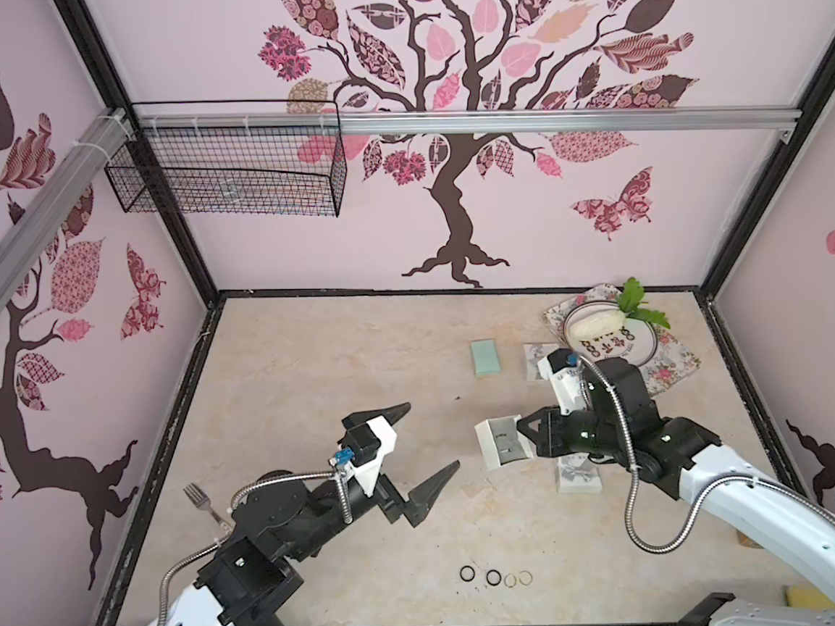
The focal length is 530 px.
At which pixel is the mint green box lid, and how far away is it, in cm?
(485, 361), 107.4 cm
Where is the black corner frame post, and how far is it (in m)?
(794, 146), 0.967 m
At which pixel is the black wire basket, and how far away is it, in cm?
(251, 158), 96.9 cm
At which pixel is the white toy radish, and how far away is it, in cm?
(629, 298), 116.8 cm
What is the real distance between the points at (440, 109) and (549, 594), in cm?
83.9
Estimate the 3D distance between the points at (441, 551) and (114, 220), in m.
0.76
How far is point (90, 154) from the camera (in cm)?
80.0
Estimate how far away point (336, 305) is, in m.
1.22
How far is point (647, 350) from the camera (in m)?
1.09
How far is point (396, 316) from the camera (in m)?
1.20
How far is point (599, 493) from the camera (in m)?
0.91
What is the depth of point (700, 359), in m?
1.10
